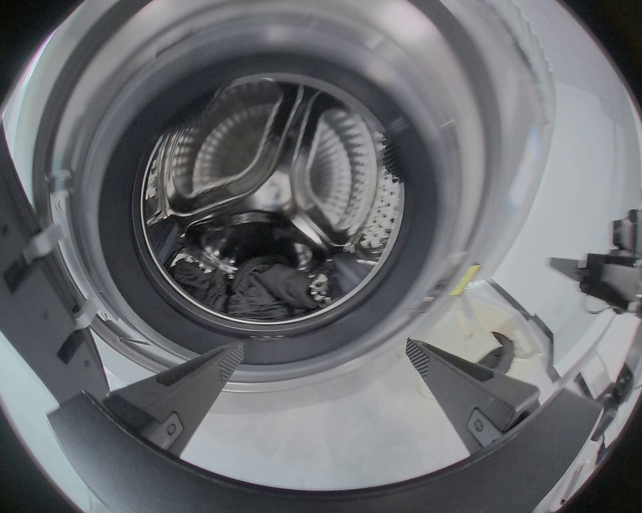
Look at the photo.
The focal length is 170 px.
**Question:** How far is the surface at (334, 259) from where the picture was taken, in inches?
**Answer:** 18.1in.

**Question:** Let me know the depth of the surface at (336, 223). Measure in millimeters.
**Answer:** 429mm.

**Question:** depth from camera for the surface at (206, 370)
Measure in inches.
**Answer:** 2.4in.

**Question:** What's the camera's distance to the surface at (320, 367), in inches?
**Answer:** 9.2in.

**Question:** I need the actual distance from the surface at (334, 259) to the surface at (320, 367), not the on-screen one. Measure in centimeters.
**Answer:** 27.9cm.

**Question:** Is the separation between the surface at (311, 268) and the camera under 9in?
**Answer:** No.

